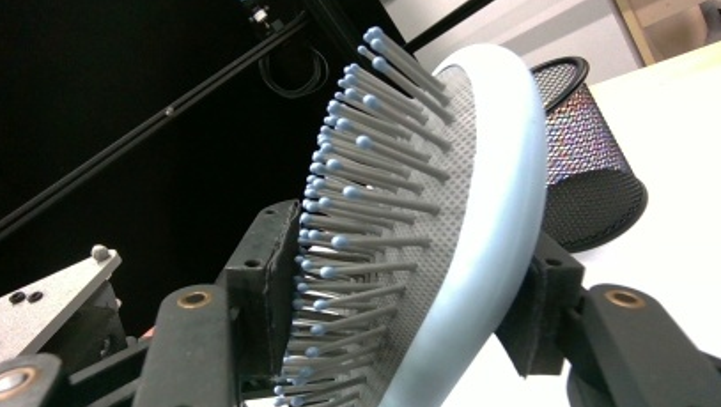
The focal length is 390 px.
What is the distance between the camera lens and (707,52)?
0.36 meters

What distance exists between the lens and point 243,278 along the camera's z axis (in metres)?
0.07

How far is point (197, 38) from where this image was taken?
1.30m

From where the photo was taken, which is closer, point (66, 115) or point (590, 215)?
point (590, 215)

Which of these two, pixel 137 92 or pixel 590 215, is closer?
pixel 590 215

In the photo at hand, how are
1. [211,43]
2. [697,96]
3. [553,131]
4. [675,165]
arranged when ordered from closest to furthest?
[553,131] < [675,165] < [697,96] < [211,43]

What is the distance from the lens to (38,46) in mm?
1079

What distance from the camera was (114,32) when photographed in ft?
3.85

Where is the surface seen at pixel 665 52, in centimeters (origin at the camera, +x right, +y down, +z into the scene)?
(100.3, -49.9, 128.3)

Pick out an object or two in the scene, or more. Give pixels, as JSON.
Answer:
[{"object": "brush", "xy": [491, 206]}]

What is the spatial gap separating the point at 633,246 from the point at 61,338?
281 millimetres

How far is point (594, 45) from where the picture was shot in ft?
4.16

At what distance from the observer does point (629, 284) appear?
206mm

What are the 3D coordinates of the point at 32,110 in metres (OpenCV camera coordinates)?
(-0.932, -0.265, 1.071)

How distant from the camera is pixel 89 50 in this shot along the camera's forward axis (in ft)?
3.74

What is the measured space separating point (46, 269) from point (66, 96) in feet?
1.67

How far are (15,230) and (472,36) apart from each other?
1607 millimetres

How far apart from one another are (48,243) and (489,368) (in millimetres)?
1281
